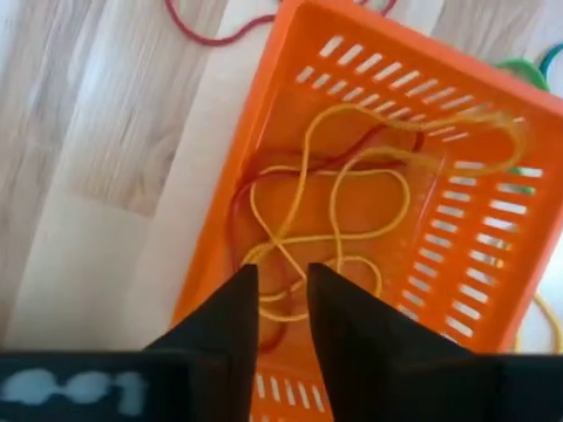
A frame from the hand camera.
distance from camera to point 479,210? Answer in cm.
Maybe 15.8 cm.

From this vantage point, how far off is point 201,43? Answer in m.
Close to 0.153 m.

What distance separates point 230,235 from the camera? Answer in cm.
Close to 16.3 cm.

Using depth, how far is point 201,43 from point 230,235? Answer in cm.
About 8.0 cm.

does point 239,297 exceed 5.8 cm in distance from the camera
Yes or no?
yes

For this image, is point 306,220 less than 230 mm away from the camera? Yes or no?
yes

